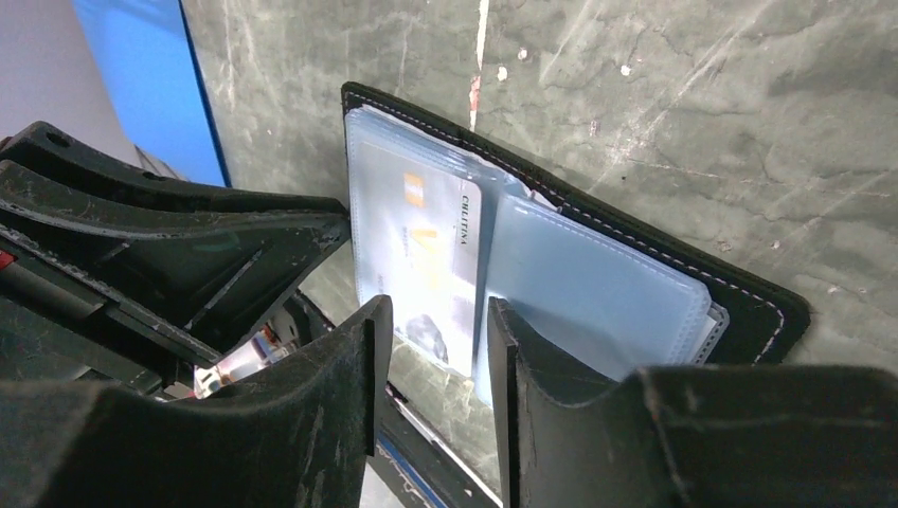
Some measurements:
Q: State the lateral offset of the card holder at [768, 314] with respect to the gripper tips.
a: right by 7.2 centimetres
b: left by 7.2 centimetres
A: a
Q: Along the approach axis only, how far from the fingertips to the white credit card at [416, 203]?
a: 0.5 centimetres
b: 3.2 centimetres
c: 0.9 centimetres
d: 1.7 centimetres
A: b
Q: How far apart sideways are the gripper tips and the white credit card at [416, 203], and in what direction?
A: left by 0.8 centimetres
